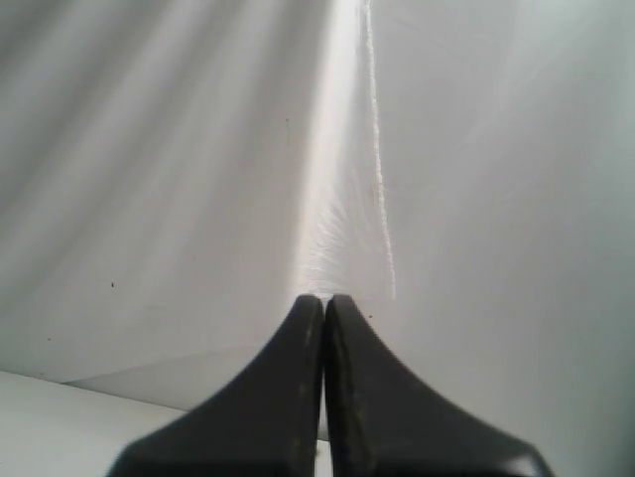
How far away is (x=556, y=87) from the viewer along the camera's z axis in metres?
0.54

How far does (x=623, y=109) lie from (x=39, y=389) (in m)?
0.87

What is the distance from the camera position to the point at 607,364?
596mm

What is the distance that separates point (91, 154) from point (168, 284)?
20.6 cm

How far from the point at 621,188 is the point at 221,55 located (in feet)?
1.60

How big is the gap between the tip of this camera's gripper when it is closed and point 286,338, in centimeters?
3.1

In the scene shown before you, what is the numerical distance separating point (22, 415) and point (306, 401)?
0.78 m

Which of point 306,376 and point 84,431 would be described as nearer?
point 306,376

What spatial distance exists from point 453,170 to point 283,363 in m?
0.53

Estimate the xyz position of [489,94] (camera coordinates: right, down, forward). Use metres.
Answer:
(0.194, -0.138, 0.552)

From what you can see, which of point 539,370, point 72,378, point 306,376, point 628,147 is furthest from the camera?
point 72,378

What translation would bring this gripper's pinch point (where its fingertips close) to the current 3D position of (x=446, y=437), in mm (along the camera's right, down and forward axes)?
(14, -8, -62)

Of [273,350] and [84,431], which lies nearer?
[273,350]

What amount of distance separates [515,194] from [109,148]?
52.3 centimetres

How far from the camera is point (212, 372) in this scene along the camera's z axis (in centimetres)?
70.7

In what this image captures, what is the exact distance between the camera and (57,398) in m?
0.73

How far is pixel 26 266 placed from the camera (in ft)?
2.39

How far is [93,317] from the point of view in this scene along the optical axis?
72.3 centimetres

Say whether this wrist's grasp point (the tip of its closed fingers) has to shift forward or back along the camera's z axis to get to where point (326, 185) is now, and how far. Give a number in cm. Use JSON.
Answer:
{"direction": "forward", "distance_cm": 48.7}

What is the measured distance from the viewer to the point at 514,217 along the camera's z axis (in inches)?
22.56

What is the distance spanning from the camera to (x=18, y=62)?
2.186 feet

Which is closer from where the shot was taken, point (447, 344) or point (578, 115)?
point (578, 115)

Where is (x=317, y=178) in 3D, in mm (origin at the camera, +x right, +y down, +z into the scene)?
(2, -50, 608)

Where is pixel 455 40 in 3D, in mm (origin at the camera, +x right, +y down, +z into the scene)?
(155, -197, 546)

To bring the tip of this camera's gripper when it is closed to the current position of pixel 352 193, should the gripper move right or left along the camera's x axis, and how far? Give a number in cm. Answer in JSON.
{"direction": "right", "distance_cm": 4.3}

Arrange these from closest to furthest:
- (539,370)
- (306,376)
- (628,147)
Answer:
(306,376) → (628,147) → (539,370)

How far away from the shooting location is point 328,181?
0.61 meters
